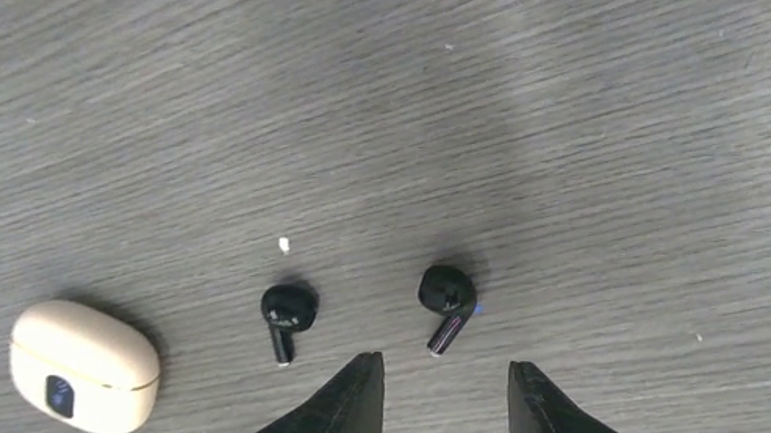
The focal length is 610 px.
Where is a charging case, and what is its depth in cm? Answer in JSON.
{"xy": [85, 368], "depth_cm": 20.7}
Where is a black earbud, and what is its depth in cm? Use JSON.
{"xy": [286, 305], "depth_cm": 19.7}
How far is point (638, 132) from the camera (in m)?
0.164
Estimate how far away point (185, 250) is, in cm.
20.8
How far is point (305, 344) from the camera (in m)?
0.213
